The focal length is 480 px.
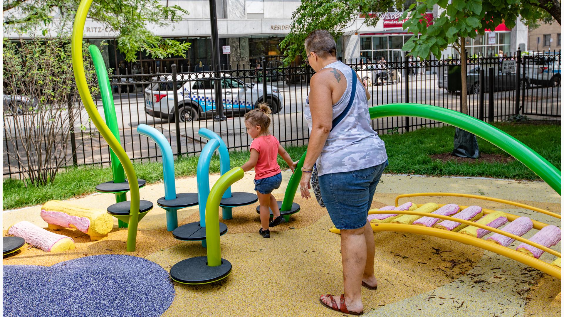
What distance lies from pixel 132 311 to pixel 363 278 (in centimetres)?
155

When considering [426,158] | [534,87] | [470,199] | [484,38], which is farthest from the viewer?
[484,38]

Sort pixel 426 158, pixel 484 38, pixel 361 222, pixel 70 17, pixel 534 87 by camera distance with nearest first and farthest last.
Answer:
pixel 361 222
pixel 426 158
pixel 70 17
pixel 534 87
pixel 484 38

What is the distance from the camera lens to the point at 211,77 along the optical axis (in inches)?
330

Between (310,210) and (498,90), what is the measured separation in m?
8.82

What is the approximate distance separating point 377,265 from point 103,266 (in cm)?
206

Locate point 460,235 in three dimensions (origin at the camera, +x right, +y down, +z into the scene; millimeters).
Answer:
(1301, 561, 3521)

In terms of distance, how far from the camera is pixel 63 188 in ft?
20.3

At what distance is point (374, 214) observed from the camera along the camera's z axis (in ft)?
14.1

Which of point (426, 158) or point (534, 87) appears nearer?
point (426, 158)

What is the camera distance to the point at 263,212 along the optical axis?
172 inches

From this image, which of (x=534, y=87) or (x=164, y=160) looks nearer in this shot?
(x=164, y=160)

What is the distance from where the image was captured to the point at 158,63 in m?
26.1

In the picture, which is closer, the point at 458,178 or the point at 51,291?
the point at 51,291

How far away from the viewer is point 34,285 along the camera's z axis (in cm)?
325

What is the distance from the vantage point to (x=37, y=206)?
566cm

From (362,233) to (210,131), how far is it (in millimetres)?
2123

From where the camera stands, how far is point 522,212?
4965 millimetres

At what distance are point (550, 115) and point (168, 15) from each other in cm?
924

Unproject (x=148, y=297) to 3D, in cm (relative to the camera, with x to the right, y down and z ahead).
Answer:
(-89, 92, 321)

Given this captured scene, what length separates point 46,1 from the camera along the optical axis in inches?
352

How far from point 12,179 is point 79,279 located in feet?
14.4

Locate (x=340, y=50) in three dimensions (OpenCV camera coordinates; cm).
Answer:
(368, -684, 3050)
